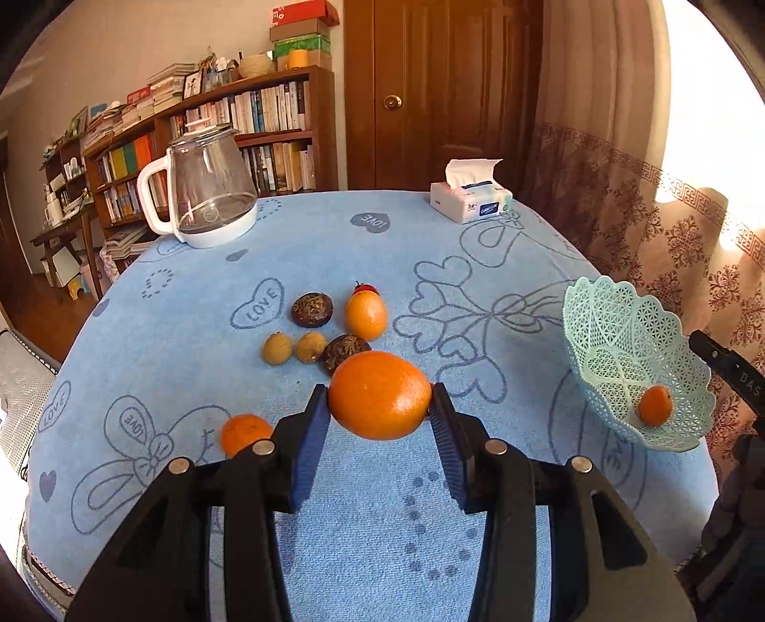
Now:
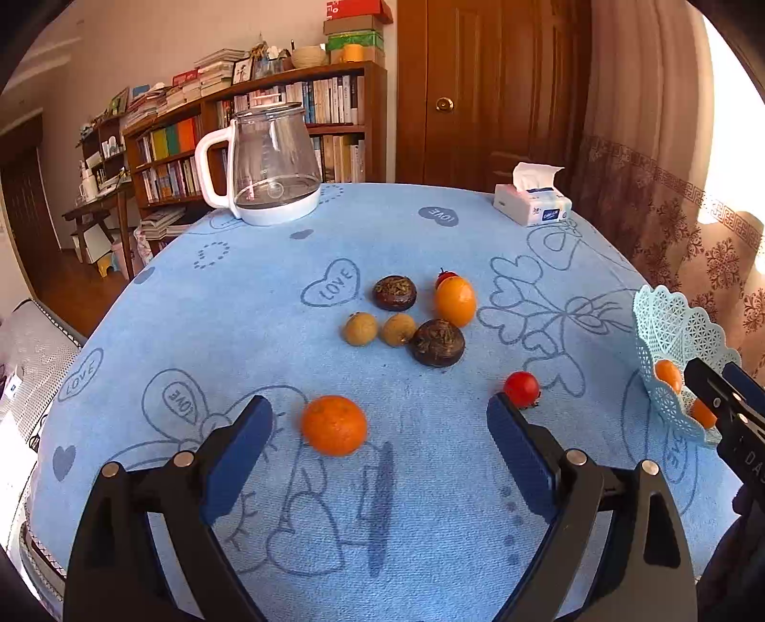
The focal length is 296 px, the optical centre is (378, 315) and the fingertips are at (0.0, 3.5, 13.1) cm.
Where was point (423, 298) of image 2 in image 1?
[341, 313]
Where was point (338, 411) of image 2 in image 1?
[247, 428]
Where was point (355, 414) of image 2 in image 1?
[262, 429]
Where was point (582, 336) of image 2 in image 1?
[508, 336]
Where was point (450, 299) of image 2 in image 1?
[358, 314]
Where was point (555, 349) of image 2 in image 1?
[475, 353]
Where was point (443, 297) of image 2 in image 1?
[351, 313]
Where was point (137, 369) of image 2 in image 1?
[99, 398]
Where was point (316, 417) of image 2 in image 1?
[229, 434]
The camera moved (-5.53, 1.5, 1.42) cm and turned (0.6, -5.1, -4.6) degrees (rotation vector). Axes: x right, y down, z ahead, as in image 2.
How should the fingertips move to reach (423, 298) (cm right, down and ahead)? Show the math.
Same point in image 1: (341, 313)
Lens distortion: small
Without the rotation = (341, 313) rotated by (-0.6, 5.1, 4.6) degrees = (368, 314)
Shift in x = 368 - 423 = -55 px
Pixels from centre = 368 - 378 = -10 px
Depth = (focal length * move right - pixels from centre * move ahead) / shift = (296 * (-5.53) - (-10) * 1.42) / (-55) = (-1636.88 - (-14.2)) / (-55) = -1622.68 / (-55) = 29.5 cm
Right of the camera = (x - centre x) * depth / focal length = (423 - 378) * 29.5 / 296 = 4.5 cm
Down from the camera = (y - centre y) * depth / focal length = (298 - 315) * 29.5 / 296 = -1.7 cm
Offset = (right, down, depth) - fingertips = (4.5, -1.7, 29.5) - (0.0, 3.5, 13.1) = (4.5, -5.2, 16.4) cm
Between the fingers? no
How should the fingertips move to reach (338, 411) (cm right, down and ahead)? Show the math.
Same point in image 1: (247, 428)
Lens distortion: too large to triangulate
Estimated depth: about 16.4 cm
Right of the camera: about -2.3 cm
Down from the camera: about 5.6 cm
Offset = (right, down, depth) - fingertips = (-2.3, 5.6, 16.4) - (0.0, 3.5, 13.1) = (-2.3, 2.1, 3.3) cm
Between the fingers? no
